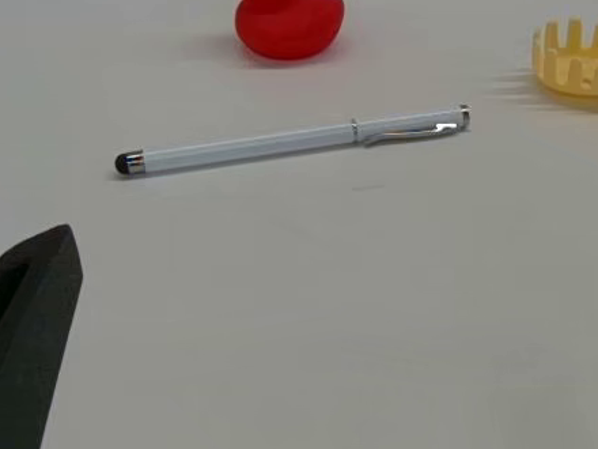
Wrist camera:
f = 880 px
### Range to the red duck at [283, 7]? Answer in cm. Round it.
40 centimetres

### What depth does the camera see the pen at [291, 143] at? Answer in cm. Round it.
35 centimetres

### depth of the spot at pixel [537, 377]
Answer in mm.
247 millimetres

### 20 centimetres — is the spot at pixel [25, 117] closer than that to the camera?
Nope

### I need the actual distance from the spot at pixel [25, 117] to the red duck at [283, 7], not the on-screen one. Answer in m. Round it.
0.12 metres

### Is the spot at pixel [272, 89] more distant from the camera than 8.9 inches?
Yep

